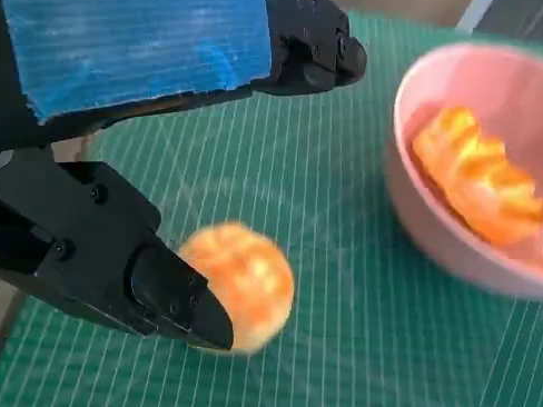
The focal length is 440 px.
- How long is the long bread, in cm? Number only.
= 10.4
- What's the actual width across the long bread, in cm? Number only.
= 5.5
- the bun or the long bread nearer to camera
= bun
